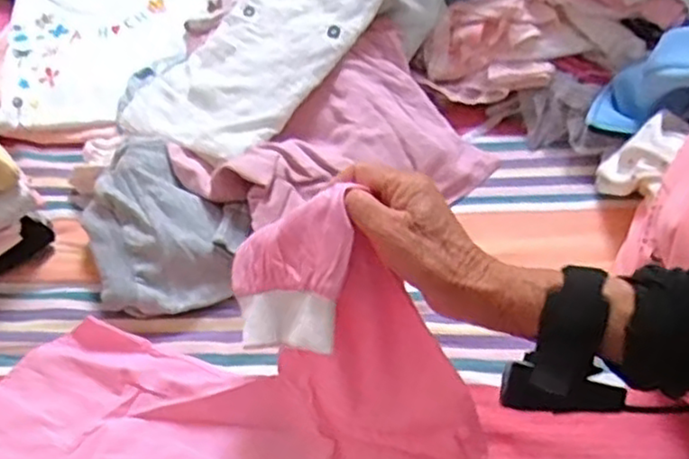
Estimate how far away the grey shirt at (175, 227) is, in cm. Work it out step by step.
Edge pixels: (149, 138), (149, 317)
Real span ≈ 16.3 cm
Apparent span = 317 − 138 = 179 px
Focal length ≈ 690 px
Depth = focal length × real span / apparent span = 690 × 16.3 / 179 = 62.8 cm
